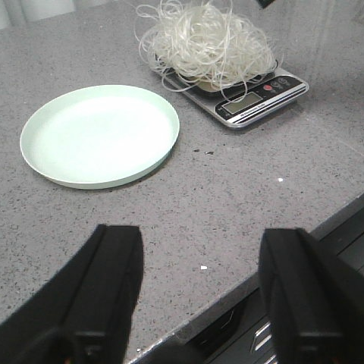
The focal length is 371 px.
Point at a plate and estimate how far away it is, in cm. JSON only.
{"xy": [99, 135], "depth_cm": 45.8}
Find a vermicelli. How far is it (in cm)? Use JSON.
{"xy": [207, 39], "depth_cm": 45.7}
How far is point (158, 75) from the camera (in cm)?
56.9
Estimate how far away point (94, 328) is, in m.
0.074
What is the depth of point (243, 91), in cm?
49.8
